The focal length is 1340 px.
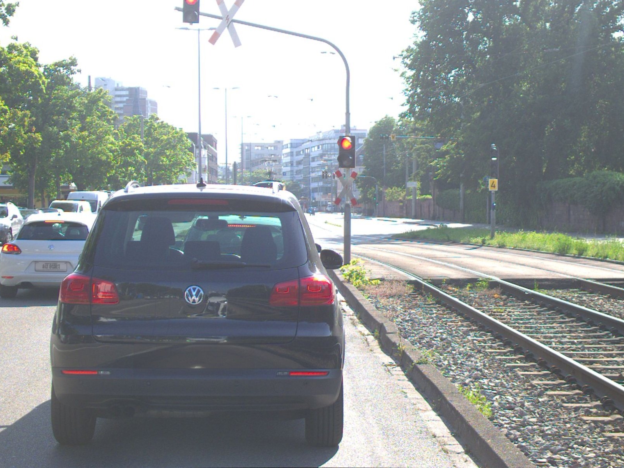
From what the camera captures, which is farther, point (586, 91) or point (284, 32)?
point (586, 91)

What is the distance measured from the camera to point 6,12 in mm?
52179

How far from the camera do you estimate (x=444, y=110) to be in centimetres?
7632

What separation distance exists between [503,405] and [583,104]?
59.3 metres

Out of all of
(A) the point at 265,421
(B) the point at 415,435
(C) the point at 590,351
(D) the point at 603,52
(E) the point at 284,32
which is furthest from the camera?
(D) the point at 603,52

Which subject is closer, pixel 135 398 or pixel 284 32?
pixel 135 398

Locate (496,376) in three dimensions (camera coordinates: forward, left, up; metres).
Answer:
(12.37, -1.70, -1.31)

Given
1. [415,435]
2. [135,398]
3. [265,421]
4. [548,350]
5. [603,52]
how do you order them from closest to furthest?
[135,398]
[265,421]
[415,435]
[548,350]
[603,52]

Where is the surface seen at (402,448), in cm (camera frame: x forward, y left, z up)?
(857, -58, -136)

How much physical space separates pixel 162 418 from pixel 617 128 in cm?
6317

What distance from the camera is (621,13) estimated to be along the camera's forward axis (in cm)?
6984

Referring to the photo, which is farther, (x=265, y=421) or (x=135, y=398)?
(x=265, y=421)

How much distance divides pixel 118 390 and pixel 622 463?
3.15 m

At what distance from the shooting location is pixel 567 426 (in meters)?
9.59

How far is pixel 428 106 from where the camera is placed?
78.4m

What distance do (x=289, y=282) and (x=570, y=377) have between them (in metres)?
5.24

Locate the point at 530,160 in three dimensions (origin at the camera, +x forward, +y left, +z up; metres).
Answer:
(69.36, -11.32, 3.81)

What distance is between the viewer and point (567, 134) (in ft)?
224

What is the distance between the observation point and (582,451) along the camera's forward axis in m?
8.63

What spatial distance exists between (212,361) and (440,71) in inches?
2730

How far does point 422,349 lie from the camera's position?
13.5 metres

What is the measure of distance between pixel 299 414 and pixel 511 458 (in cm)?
127

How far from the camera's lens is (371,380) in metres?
12.2
